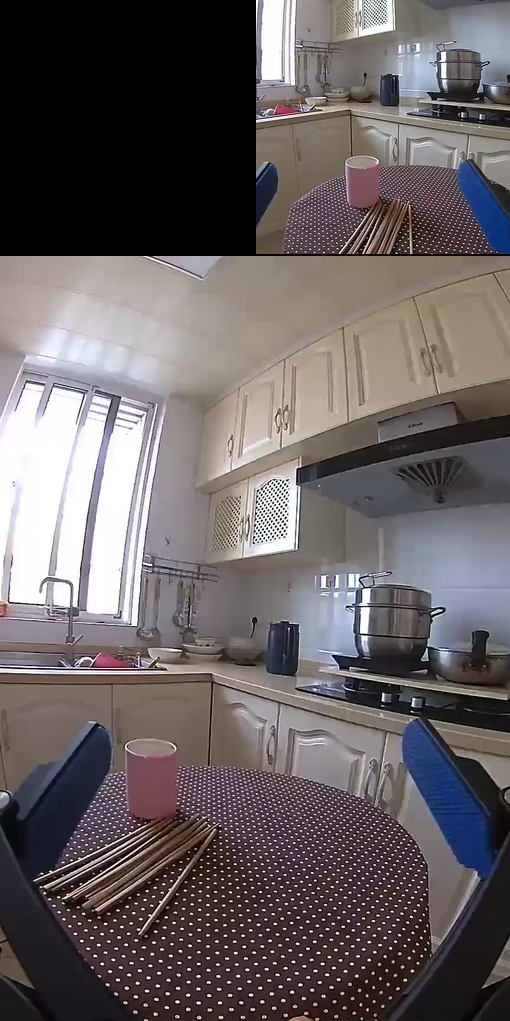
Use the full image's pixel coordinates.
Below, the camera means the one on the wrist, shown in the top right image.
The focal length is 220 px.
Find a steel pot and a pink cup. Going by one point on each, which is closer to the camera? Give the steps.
Steel pot: pixel (460, 71), depth ≈ 115.5 cm
Pink cup: pixel (362, 181), depth ≈ 48.7 cm
Compare the depths: 48.7 < 115.5
Closer to the camera: pink cup
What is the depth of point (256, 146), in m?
1.049
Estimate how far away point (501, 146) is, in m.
0.812
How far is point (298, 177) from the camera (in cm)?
123.8
